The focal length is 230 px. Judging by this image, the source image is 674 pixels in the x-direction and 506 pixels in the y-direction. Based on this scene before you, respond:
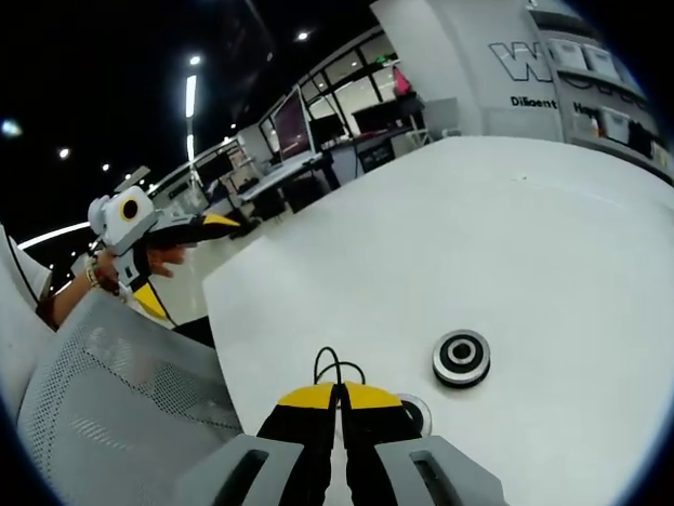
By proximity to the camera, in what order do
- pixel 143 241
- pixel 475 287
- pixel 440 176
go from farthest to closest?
pixel 440 176
pixel 143 241
pixel 475 287

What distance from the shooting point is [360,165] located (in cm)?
190.1

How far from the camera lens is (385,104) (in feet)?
7.755

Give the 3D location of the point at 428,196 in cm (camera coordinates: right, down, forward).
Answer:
(16.8, -10.6, 38.9)

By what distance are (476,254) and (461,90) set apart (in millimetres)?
2142

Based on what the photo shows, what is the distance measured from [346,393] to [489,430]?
0.103 metres

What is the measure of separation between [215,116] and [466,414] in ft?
16.003

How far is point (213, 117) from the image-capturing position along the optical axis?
3.349 m

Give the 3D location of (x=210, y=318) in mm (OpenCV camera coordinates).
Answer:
(-206, 103, 320)

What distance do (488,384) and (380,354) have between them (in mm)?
92

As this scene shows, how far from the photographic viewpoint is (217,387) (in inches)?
8.36

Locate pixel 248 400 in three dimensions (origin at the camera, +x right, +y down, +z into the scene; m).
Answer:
(-0.084, 0.137, 0.171)

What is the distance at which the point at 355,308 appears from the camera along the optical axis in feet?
0.747

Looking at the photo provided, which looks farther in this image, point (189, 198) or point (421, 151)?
point (189, 198)

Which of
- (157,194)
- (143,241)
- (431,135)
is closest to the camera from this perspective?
(143,241)

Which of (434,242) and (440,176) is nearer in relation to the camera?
(434,242)

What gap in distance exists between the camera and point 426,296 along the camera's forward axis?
204mm

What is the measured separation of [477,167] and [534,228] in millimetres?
299

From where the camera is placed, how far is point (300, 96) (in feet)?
1.819

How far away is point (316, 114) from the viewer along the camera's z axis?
384.7 centimetres

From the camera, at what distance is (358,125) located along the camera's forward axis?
2890mm

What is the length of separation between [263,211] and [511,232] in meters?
3.363
